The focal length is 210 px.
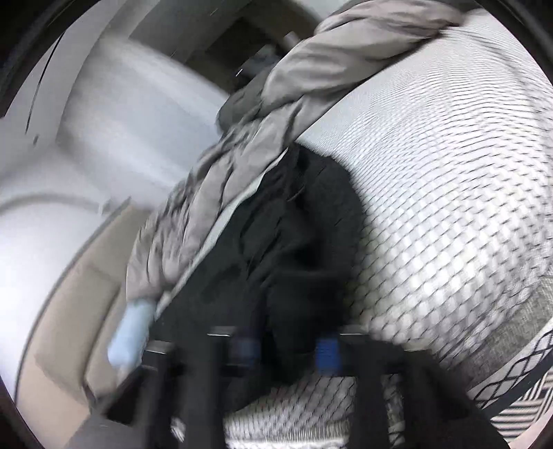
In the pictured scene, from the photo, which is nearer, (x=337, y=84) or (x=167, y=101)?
(x=337, y=84)

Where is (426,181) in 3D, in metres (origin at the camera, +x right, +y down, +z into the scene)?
(0.102, -0.038, 0.122)

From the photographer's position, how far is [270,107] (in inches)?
23.49

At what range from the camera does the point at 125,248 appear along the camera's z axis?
4.538 ft

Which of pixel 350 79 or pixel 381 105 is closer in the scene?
pixel 381 105

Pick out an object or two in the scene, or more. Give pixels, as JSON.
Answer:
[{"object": "pants", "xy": [293, 241]}]

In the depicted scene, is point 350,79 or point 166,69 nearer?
point 350,79

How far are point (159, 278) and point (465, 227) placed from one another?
1021 mm

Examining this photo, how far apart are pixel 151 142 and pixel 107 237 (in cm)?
89.8

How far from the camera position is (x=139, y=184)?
5.521ft

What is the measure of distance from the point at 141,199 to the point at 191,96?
3.683 ft

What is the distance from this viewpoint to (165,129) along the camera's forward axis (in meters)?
1.443

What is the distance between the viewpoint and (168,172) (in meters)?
1.699

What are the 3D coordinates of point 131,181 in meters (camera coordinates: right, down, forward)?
(-1.457, -0.515, 1.633)

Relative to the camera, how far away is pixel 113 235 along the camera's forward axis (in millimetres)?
1374

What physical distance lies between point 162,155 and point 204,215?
1.288m

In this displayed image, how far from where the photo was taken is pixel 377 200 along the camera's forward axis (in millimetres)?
157

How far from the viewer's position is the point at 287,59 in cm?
43.6
